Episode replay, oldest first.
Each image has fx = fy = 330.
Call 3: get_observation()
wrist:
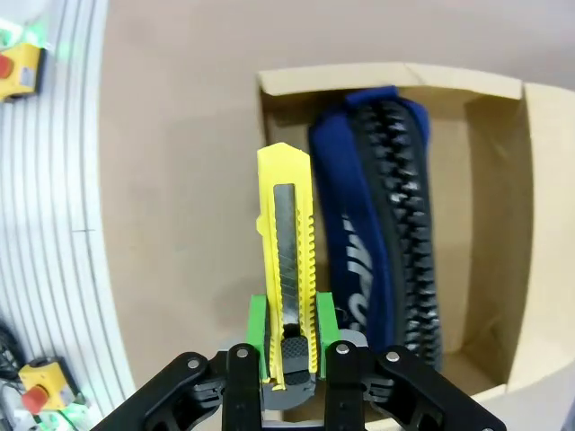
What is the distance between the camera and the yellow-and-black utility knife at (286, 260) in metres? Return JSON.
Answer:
{"answer_m": 0.133}
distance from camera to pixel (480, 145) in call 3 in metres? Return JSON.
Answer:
{"answer_m": 0.242}
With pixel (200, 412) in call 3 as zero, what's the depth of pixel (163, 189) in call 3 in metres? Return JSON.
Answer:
{"answer_m": 0.161}
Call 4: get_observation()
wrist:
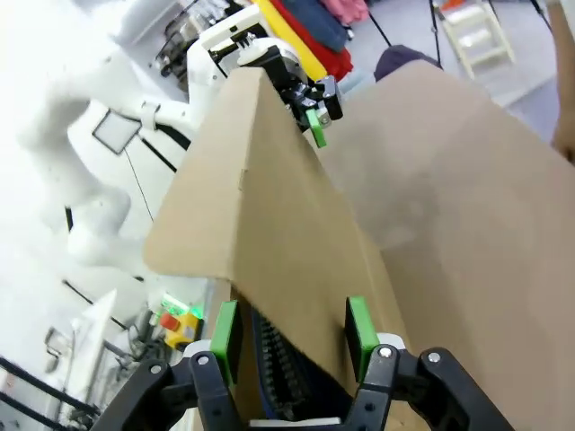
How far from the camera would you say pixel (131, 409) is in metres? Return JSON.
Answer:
{"answer_m": 0.077}
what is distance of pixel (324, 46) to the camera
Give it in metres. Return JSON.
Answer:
{"answer_m": 1.511}
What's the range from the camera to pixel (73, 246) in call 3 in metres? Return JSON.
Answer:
{"answer_m": 0.389}
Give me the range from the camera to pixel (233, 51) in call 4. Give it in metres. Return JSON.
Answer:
{"answer_m": 0.345}
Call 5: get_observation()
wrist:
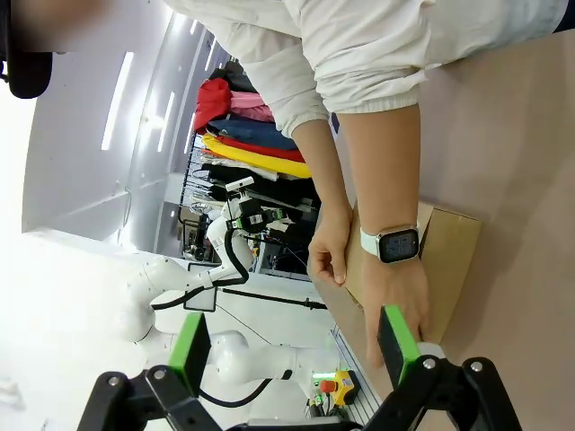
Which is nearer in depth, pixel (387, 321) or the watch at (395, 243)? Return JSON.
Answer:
{"answer": "pixel (387, 321)"}
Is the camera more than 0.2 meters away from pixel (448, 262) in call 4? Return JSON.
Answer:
{"answer": true}
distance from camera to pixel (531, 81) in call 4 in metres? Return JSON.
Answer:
{"answer_m": 1.466}
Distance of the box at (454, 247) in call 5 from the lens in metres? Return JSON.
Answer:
{"answer_m": 0.365}
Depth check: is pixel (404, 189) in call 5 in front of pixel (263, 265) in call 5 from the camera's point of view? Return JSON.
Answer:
{"answer": true}
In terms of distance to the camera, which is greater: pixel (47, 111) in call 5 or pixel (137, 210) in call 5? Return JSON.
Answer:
{"answer": "pixel (137, 210) in call 5"}
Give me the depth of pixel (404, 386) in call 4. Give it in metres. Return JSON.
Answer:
{"answer_m": 0.094}
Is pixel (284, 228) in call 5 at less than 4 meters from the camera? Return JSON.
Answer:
{"answer": true}
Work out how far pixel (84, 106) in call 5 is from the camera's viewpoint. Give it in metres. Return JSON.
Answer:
{"answer_m": 2.324}
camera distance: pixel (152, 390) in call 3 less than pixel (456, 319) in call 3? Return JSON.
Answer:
{"answer": true}
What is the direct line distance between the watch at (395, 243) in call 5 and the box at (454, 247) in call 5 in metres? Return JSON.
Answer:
{"answer_m": 0.096}
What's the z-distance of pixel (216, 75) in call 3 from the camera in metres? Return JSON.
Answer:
{"answer_m": 0.246}
